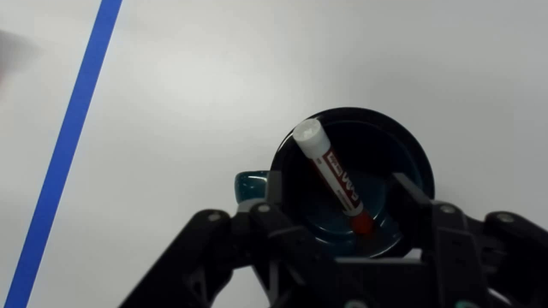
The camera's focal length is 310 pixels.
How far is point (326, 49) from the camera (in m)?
0.302
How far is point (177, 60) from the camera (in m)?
0.320
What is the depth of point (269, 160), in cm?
29.7
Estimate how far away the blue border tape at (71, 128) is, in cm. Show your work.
Actual span ≈ 2.3 cm
Edge pixels: (53, 150), (73, 157)
Span in the image = √((73 − 53)² + (157 − 150)²) = 21 px
Distance from the camera = focal length × actual span / span in the image = 310 × 2.3 / 21 = 34.0 cm
